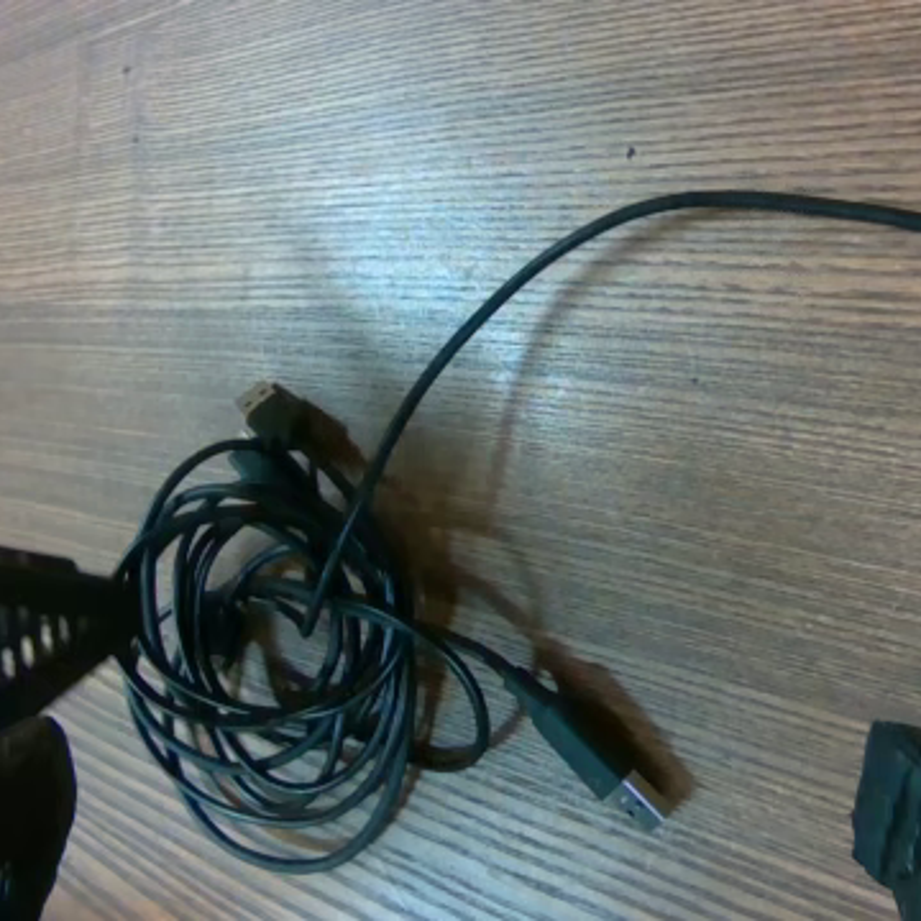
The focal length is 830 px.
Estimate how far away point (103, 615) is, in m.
0.22
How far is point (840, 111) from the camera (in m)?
0.17
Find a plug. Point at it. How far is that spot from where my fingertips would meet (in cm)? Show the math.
Where the fingertips would meet: at (476, 763), depth ≈ 9.5 cm
Plug: at (574, 730), depth ≈ 19.9 cm
Ahead = object depth − fingertip depth = 19.9 − 9.5 = 10.4 cm
Right of the fingertips ≈ 2.3 cm
Down from the fingertips ≈ 3.0 cm
Distance = √(ahead² + right² + down²) = √(10.4² + 2.3² + 3.0²) = 11.1 cm
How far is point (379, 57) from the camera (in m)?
0.24
